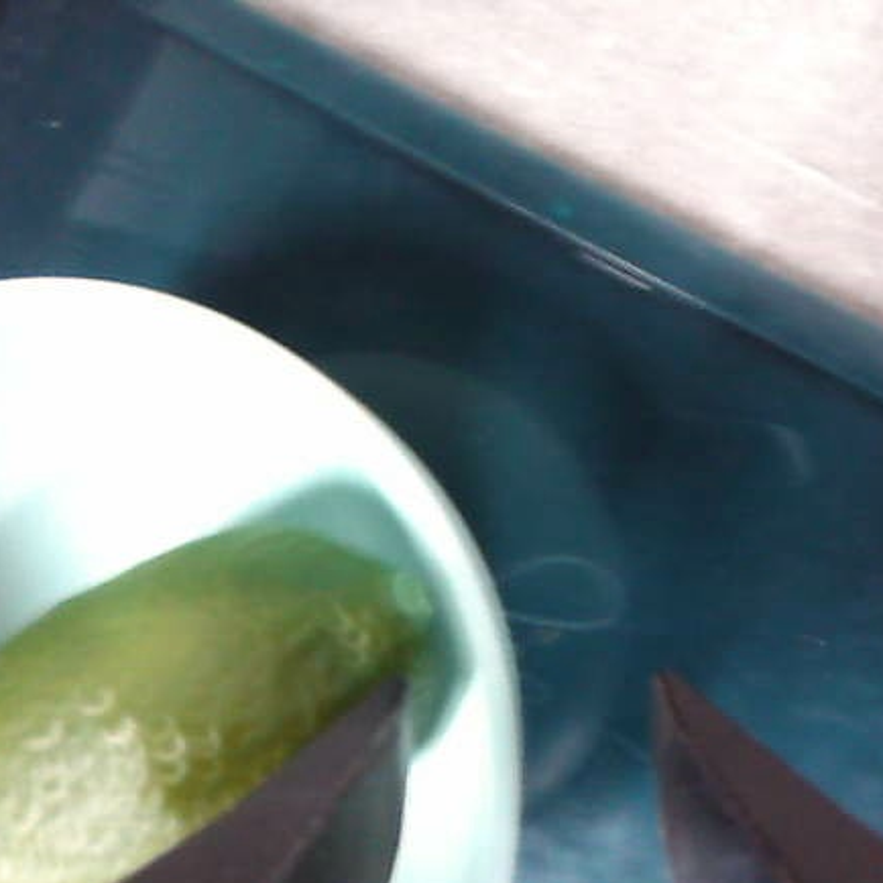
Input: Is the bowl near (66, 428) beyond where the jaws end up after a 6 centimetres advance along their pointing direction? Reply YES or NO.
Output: NO
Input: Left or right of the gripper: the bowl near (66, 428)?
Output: Left
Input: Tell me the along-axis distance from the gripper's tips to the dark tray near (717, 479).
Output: 3.7 centimetres
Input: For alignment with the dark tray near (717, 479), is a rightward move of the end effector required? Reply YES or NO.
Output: YES
